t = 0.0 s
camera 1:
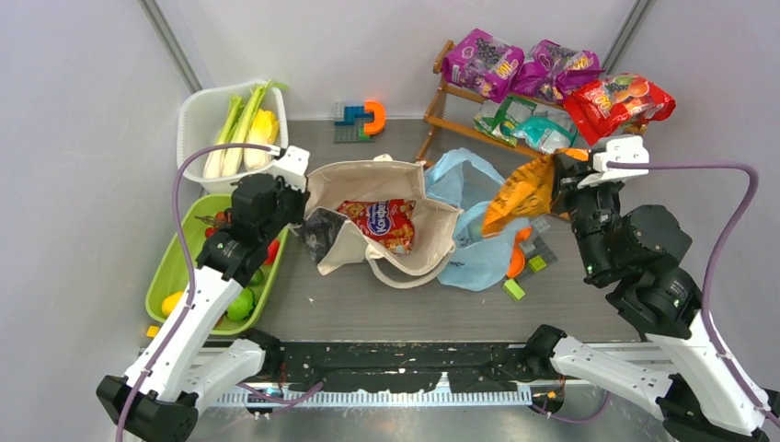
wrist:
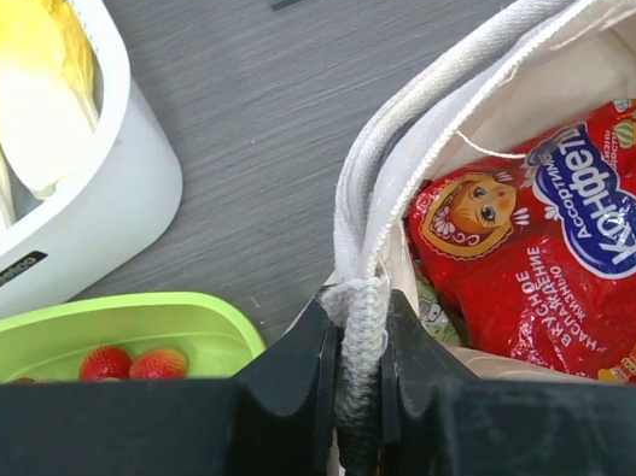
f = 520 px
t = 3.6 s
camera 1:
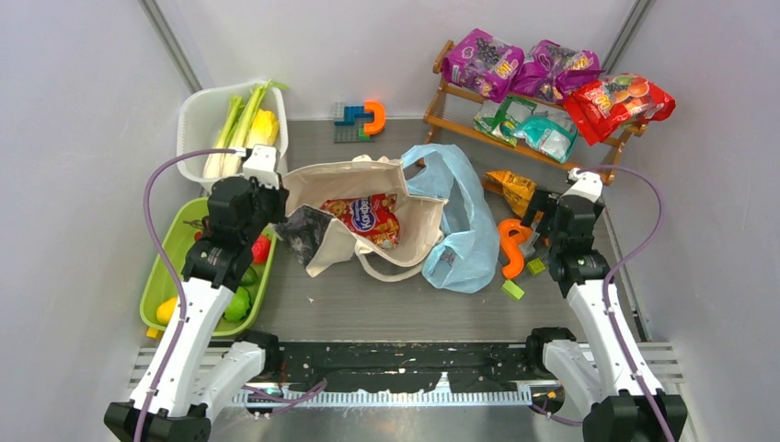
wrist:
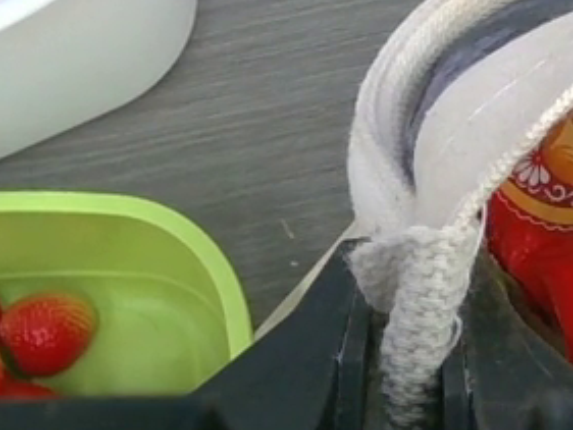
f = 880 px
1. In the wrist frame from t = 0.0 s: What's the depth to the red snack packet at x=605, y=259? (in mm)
Estimated at 299 millimetres.
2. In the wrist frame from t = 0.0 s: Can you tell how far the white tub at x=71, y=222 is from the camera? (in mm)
I'd estimate 359 millimetres.
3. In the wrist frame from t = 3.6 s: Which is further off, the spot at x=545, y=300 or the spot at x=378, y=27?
The more distant is the spot at x=378, y=27.
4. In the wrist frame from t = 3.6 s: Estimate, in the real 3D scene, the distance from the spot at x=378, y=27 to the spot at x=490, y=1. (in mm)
325 millimetres or so.
